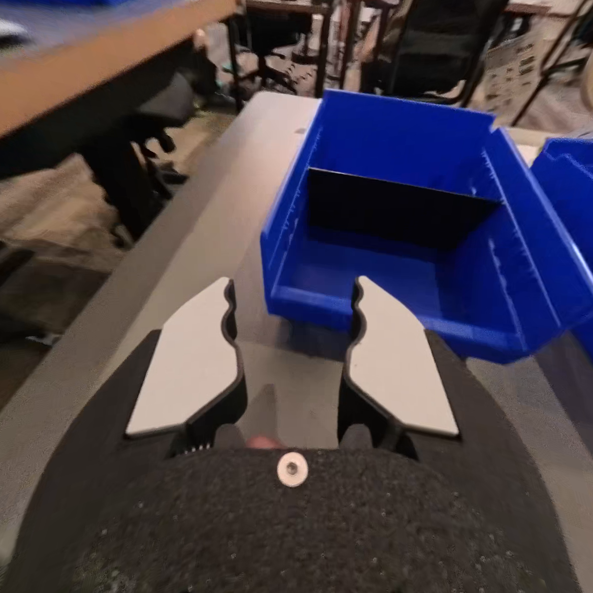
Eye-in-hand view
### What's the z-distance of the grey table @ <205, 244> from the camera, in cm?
Approx. 29.6 centimetres

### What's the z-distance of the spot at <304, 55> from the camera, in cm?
Approx. 223.5 centimetres

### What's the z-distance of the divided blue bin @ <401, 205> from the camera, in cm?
Approx. 27.0 centimetres

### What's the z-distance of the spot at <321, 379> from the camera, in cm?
Approx. 21.5 centimetres

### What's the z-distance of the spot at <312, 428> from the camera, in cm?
Approx. 19.3 centimetres

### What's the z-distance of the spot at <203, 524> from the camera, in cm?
Approx. 4.2 centimetres

